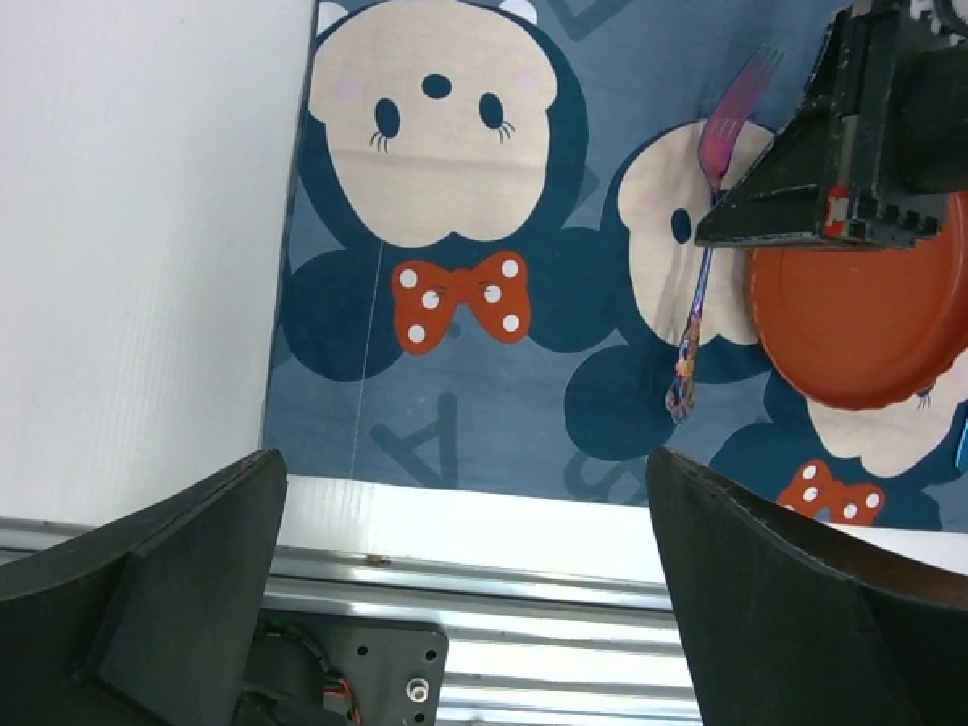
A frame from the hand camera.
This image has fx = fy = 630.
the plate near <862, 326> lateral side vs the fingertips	right
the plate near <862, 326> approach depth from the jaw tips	20.3 centimeters
